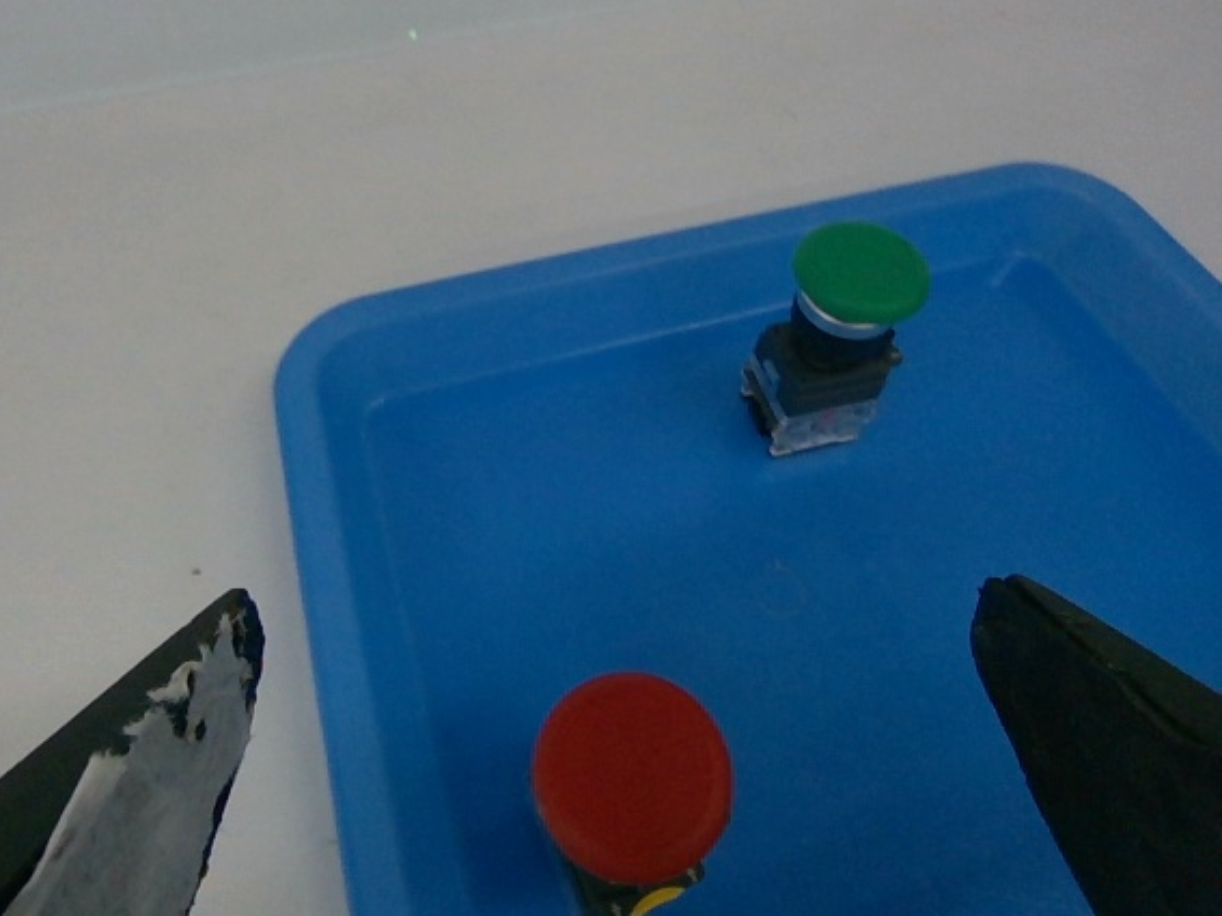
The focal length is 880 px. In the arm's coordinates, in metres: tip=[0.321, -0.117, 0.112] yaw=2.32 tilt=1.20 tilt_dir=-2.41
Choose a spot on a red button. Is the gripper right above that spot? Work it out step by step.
Red button: pixel (632, 779)
Where the gripper would land: (594, 800)
Gap right in the image ≈ 0.007 m
Gap up in the image ≈ 0.003 m
Image right, in the arm's axes = (cos(yaw), sin(yaw)) = (cos(2.32), sin(2.32)) = (-0.681, 0.732)
Image up, in the arm's axes = (-sin(yaw), cos(yaw)) = (-0.732, -0.681)
Move = gap right × image right + gap up × image up = 0.007 × (-0.681, 0.732) + 0.003 × (-0.732, -0.681) = (-0.007, 0.003) m
New position = tip + move = (0.321, -0.117) + (-0.007, 0.003) = (0.314, -0.114) m
Length of the move = √((-0.007)² + 0.003²) = 0.008 m
Lined up (within 0.02 m)? 0.008 < 0.02, so yes
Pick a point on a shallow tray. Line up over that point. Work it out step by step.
Shallow tray: pixel (309, 445)
Where the gripper would land: (594, 800)
Gap right in the image ≈ -0.077 m
Gap up in the image ≈ 0.111 m
Image right, in the arm's axes = (cos(yaw), sin(yaw)) = (cos(2.32), sin(2.32)) = (-0.681, 0.732)
Image up, in the arm's axes = (-sin(yaw), cos(yaw)) = (-0.732, -0.681)
Move = gap right × image right + gap up × image up = -0.077 × (-0.681, 0.732) + 0.111 × (-0.732, -0.681) = (-0.029, -0.132) m
New position = tip + move = (0.321, -0.117) + (-0.029, -0.132) = (0.292, -0.249) m
Length of the move = √((-0.029)² + (-0.132)²) = 0.135 m
Lined up already (within 0.02 m)? 0.135 ≥ 0.02, so no
